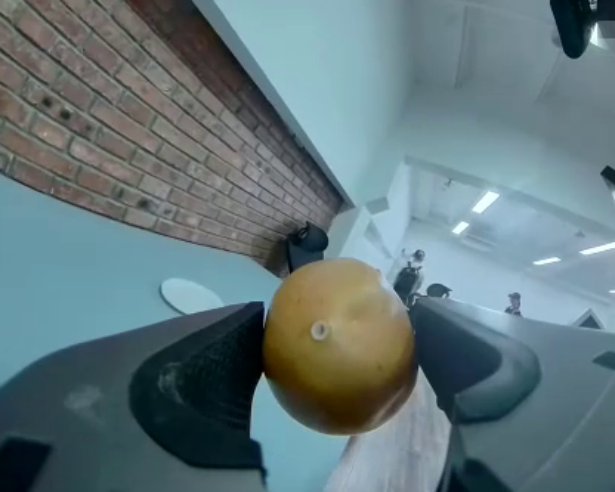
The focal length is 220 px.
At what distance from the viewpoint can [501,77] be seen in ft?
4.41

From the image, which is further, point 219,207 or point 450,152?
point 450,152

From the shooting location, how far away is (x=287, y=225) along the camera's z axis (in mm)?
1436

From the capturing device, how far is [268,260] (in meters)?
1.44

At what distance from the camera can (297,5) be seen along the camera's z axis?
1.712 feet

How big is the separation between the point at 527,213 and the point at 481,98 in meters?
2.62

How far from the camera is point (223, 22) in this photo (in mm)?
432

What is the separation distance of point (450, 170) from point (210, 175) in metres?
2.00

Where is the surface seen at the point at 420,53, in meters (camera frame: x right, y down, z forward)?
(1.103, -1.877, 1.513)

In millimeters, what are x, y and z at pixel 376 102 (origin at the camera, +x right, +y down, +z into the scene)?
(503, -1060, 1384)

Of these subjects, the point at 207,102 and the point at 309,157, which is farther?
the point at 309,157

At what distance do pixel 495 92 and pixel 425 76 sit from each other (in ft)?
2.69

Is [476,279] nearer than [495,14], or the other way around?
[495,14]

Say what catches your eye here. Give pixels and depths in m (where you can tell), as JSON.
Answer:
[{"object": "fruit", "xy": [340, 344]}, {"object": "plate", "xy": [194, 297], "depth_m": 0.510}]

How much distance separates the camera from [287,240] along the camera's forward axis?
133.3 centimetres

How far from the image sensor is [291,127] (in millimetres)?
963

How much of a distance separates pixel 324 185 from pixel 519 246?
565.3 centimetres

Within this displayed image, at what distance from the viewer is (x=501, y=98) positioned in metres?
1.47
